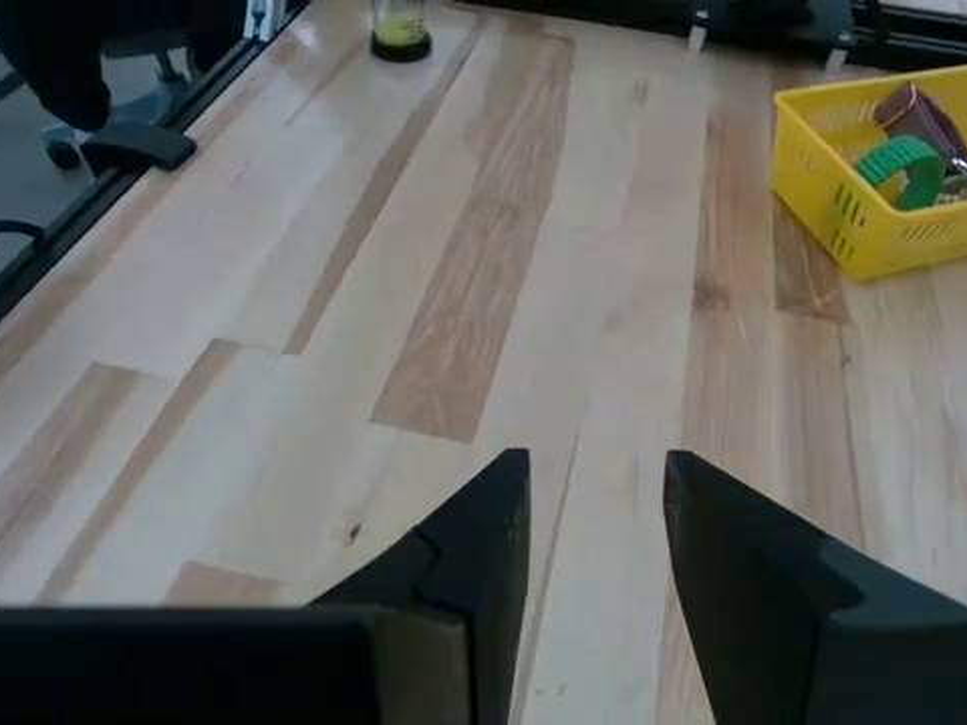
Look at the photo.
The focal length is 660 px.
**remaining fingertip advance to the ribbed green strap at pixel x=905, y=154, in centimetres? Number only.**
24.4

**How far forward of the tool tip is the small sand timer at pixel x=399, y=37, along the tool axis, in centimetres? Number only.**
42.2

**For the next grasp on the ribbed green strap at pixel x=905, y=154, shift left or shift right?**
right

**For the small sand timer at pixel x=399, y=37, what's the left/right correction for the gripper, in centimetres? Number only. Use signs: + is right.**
-10.9

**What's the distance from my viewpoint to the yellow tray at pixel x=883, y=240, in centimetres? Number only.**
32.2

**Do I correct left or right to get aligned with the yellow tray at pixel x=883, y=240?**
right

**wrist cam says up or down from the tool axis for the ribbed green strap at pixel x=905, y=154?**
up

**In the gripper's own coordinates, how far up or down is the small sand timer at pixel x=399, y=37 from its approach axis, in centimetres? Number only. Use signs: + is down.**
-11.1

